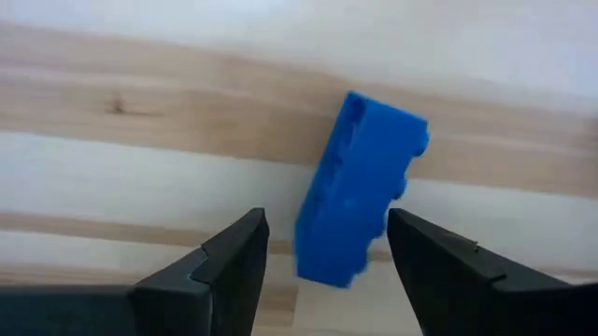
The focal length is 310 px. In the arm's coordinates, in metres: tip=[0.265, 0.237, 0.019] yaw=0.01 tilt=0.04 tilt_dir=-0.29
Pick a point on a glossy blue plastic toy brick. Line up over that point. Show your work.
Glossy blue plastic toy brick: pixel (378, 136)
Going straight down, the gripper lands at: (333, 221)
Offset right in the picture ≈ 0.014 m
Offset up in the picture ≈ 0.032 m
Picture right, in the arm's axes = (cos(yaw), sin(yaw)) = (cos(0.01), sin(0.01)) = (1.000, 0.010)
Picture up, in the arm's axes = (-sin(yaw), cos(yaw)) = (-0.010, 1.000)
Move = offset right × picture right + offset up × picture up = 0.014 × (1.000, 0.010) + 0.032 × (-0.010, 1.000) = (0.014, 0.032) m
Goal = tip + move = (0.265, 0.237) + (0.014, 0.032) = (0.279, 0.269) m
Distance to move = √(0.014² + 0.032²) = 0.035 m
Lined up to begin with (within 0.02 m)? 0.035 ≥ 0.02, so no
